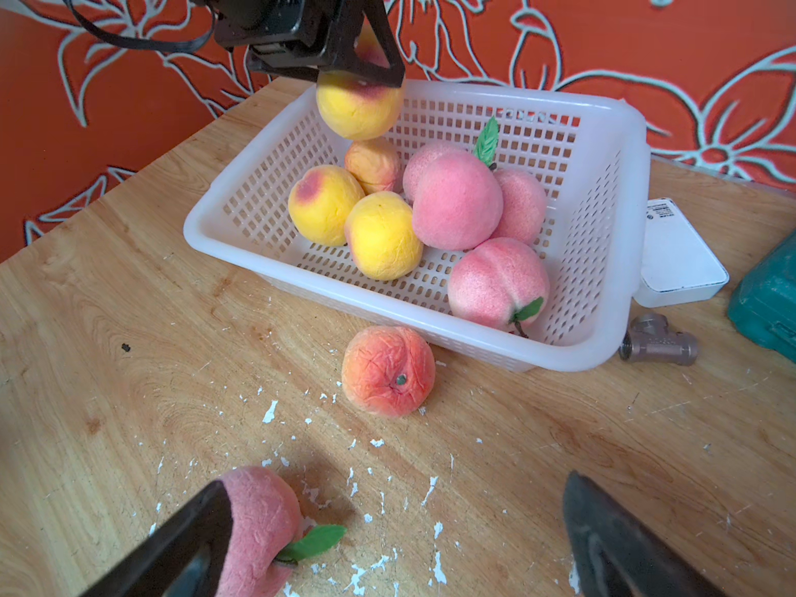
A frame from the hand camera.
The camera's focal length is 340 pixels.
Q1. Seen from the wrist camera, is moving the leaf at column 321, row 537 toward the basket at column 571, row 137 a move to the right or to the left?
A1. right

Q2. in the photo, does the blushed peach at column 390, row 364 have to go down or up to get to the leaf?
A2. down

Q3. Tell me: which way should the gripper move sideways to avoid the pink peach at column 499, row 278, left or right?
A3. left

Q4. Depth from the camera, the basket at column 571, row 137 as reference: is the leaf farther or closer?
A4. closer

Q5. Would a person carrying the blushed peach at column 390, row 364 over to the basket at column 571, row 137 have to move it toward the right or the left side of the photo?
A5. right

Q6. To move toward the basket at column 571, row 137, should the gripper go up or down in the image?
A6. up

